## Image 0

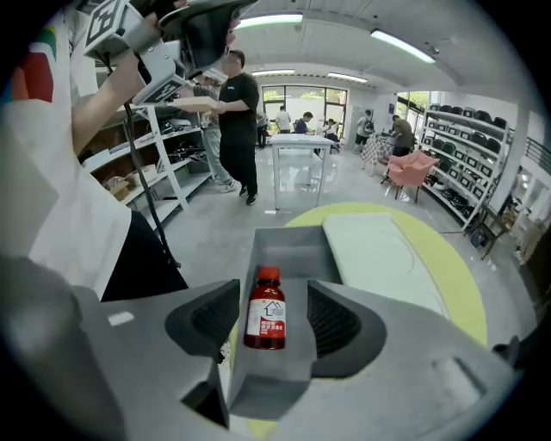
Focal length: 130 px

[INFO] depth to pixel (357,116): 3.7 m
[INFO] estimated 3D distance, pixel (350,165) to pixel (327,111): 3.2 m
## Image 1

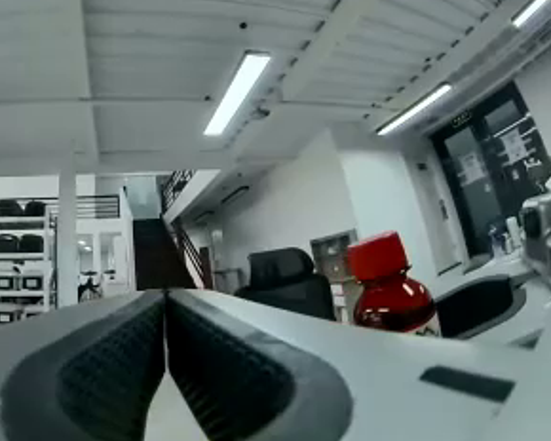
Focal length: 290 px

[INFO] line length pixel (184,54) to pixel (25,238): 2.6 m
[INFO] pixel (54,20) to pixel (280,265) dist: 2.1 m
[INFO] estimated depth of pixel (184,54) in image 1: 2.0 m
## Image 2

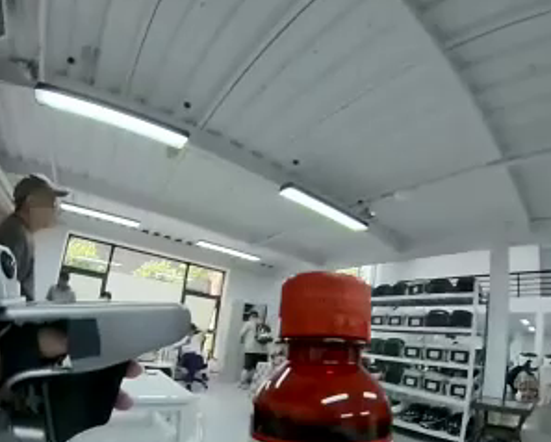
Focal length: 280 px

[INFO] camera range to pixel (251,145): 2.9 m
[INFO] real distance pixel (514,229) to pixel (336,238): 2.6 m
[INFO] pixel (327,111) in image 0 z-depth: 4.2 m
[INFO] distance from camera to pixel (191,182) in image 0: 2.1 m
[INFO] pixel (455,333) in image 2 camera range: 2.6 m
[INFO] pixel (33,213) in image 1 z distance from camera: 2.4 m
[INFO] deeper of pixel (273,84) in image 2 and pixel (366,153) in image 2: pixel (366,153) in image 2
